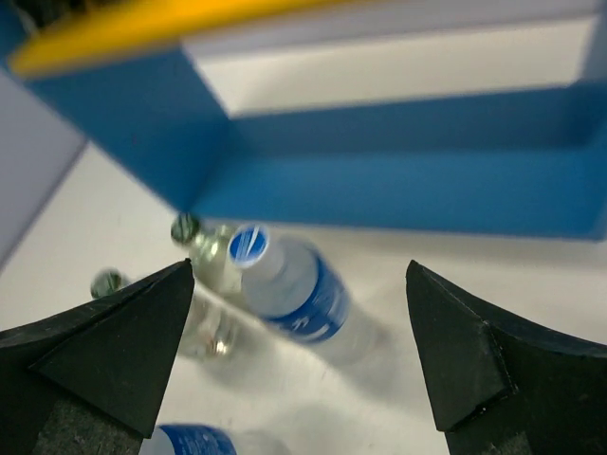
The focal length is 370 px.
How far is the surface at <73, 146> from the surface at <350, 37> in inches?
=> Close to 23.3 inches.
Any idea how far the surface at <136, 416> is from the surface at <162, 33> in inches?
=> Estimated: 9.8 inches.
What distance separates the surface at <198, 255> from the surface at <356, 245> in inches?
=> 7.3 inches or so.
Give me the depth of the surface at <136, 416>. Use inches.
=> Maybe 4.1 inches.
